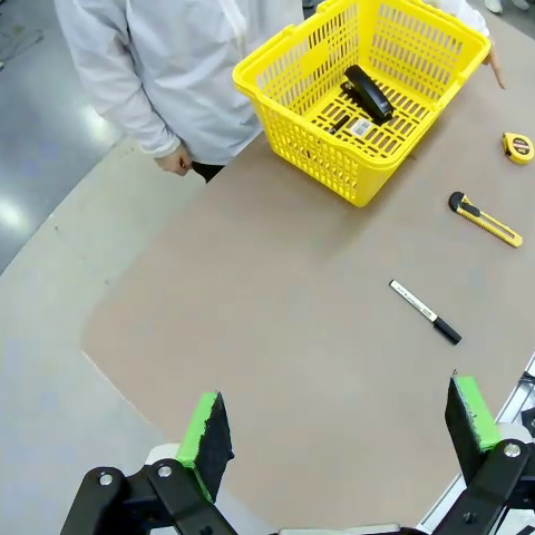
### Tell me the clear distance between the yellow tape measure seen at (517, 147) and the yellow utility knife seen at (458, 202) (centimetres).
13.6 centimeters

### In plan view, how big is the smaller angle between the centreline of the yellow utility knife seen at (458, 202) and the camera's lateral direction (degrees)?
39 deg

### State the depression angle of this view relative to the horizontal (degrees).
70 deg

